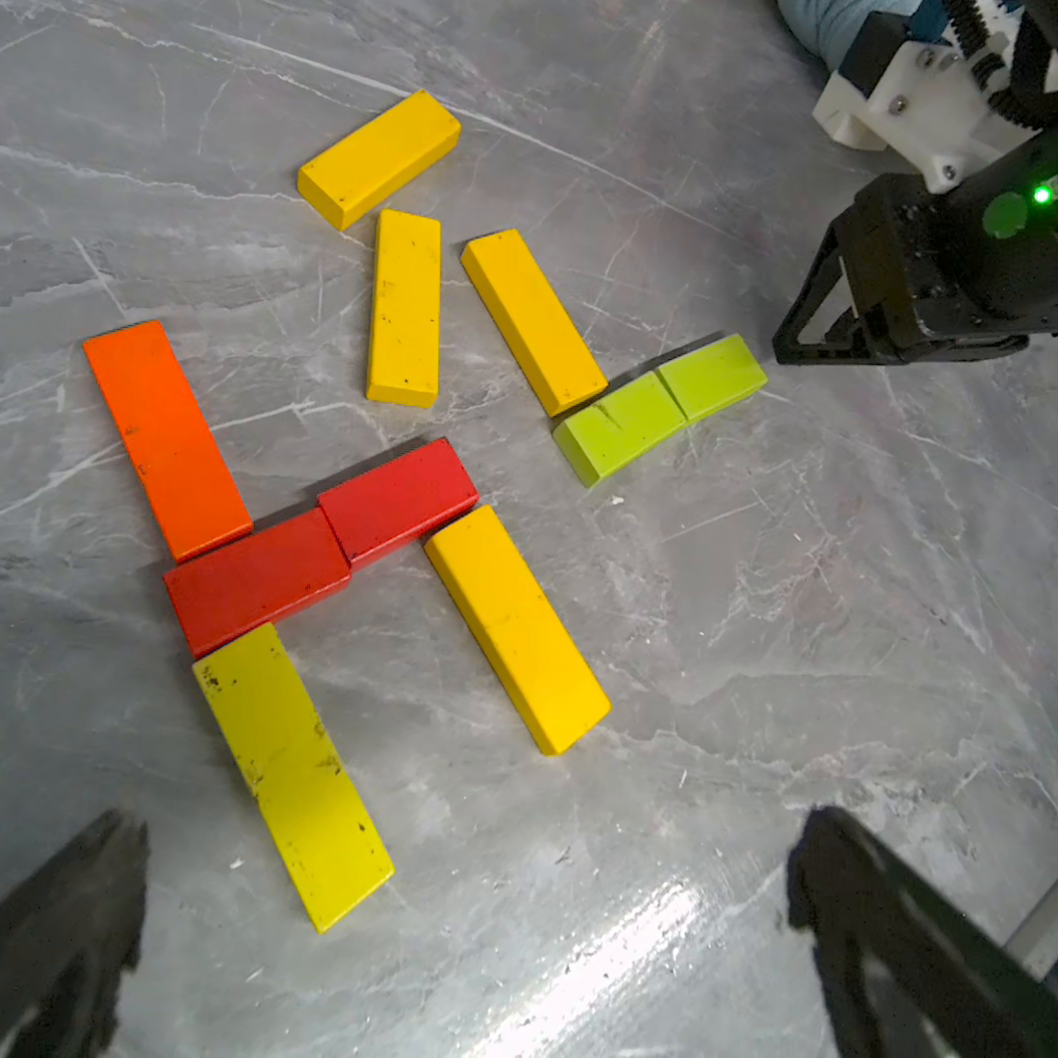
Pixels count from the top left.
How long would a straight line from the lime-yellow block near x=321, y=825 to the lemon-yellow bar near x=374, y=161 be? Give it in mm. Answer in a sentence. The segment joining the lime-yellow block near x=321, y=825 and the lemon-yellow bar near x=374, y=161 has a length of 273 mm.
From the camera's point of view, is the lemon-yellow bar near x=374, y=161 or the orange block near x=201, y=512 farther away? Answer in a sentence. Ranking the orange block near x=201, y=512 and the lemon-yellow bar near x=374, y=161 by depth, the farther comes out as the lemon-yellow bar.
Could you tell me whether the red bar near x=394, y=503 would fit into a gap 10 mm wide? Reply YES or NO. NO
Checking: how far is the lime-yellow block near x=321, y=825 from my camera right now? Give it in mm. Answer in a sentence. The lime-yellow block near x=321, y=825 appears at a camera distance of 219 mm.
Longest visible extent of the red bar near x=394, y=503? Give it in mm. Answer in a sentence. A ruler laid along the red bar near x=394, y=503 would read about 58 mm.
